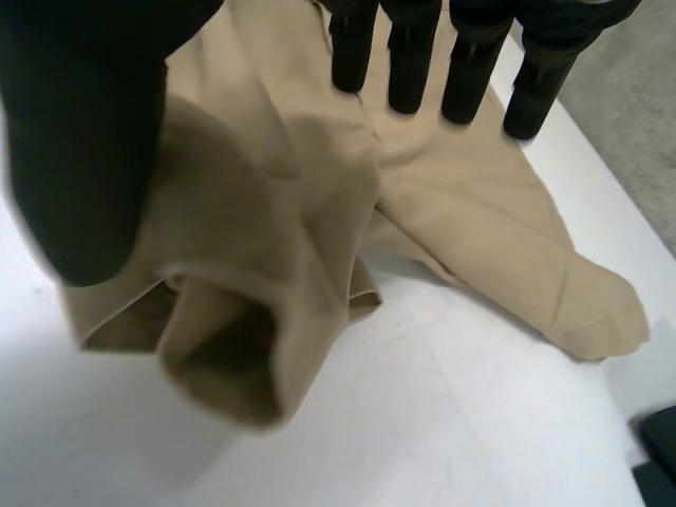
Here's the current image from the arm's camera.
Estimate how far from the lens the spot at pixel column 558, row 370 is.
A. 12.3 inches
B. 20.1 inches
A. 12.3 inches
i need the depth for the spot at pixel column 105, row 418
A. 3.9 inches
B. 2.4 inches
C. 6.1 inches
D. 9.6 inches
C. 6.1 inches
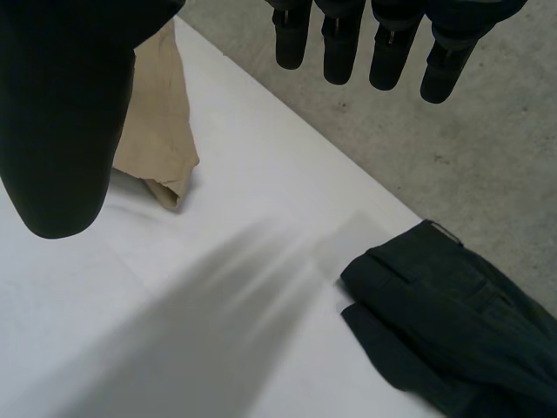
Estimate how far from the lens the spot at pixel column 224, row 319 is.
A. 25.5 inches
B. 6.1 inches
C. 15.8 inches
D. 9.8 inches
D. 9.8 inches
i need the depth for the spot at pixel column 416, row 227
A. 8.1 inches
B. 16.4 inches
B. 16.4 inches
